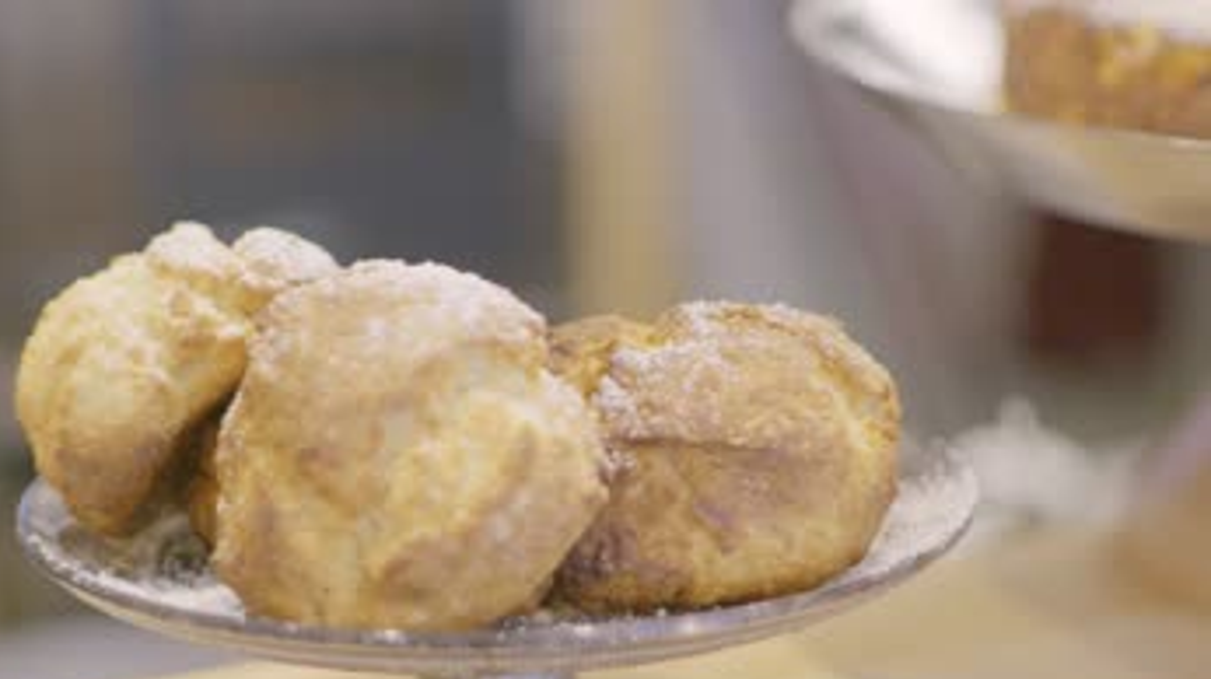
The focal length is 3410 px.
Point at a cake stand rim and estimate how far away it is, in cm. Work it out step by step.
Location: (509, 638)
Opposite edges: (40, 568), (964, 533)
Size in pixels = √((964 - 40)² + (568 - 533)²) = 925 px
Real size ≈ 20.7 cm
Distance = focal length × real size / size in pixels = 3410 × 20.7 / 925 = 76.3 cm
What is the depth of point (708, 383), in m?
0.807
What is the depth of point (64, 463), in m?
0.823
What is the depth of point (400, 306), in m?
0.788
